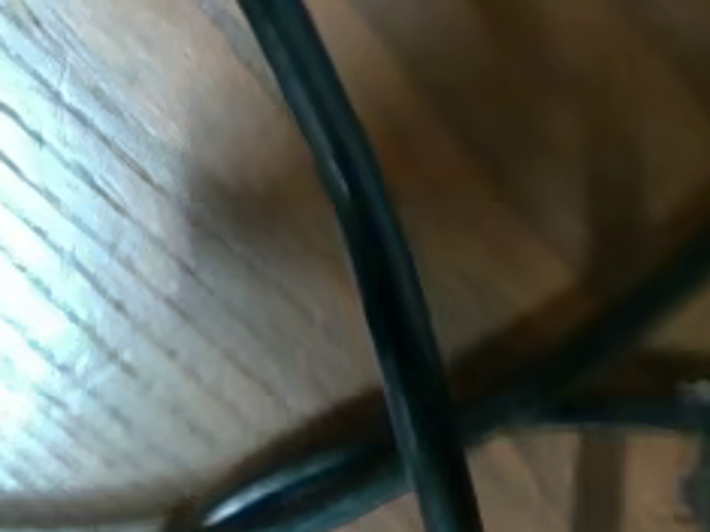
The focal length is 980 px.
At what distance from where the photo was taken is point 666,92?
122mm

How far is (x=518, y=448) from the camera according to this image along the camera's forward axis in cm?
13.9

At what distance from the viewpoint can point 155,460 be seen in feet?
0.466

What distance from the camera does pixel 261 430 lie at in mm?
140

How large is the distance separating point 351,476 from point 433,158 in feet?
0.148

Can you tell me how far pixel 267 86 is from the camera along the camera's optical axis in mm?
123

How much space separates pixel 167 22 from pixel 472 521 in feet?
0.247

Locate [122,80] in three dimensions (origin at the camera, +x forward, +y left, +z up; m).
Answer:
(0.123, 0.030, 0.024)

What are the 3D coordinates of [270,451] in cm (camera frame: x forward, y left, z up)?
(14.1, 1.2, -2.6)

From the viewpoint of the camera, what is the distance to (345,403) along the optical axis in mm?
138

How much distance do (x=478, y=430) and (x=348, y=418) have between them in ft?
0.058

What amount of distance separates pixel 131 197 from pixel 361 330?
0.117 ft

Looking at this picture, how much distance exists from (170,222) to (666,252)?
0.064 meters

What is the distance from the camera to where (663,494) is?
0.141 metres

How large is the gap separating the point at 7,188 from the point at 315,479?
0.190 feet

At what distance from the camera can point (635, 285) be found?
130 mm

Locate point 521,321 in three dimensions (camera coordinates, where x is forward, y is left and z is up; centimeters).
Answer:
(13.3, -2.2, -0.7)

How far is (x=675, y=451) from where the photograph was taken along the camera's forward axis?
139 mm
